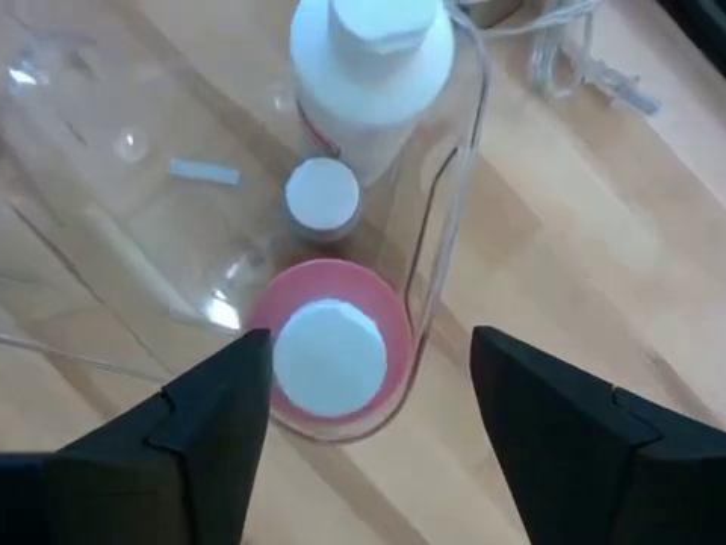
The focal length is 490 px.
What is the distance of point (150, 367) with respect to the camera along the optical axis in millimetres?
275

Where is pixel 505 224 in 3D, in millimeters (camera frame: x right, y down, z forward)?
(84, -28, 295)

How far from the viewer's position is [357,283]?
0.540ft

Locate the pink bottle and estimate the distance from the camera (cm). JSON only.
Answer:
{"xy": [327, 351], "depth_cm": 11.5}

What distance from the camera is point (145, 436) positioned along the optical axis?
0.195 ft

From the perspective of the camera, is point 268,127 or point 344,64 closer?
point 344,64

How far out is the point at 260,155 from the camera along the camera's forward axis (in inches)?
11.01

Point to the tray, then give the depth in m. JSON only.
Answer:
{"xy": [35, 180], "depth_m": 0.268}

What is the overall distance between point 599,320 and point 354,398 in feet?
0.768

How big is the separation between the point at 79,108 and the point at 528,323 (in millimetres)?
288

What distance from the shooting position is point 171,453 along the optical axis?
0.184 ft

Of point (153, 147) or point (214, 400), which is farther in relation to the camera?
point (153, 147)

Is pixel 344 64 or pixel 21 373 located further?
pixel 21 373

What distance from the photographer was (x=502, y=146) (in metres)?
0.293

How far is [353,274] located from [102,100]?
205mm

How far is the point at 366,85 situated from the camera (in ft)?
0.456

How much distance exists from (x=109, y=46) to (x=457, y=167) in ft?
0.695

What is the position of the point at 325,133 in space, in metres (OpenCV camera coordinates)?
(-0.013, -0.048, 0.170)

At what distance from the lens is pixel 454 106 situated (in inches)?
11.48
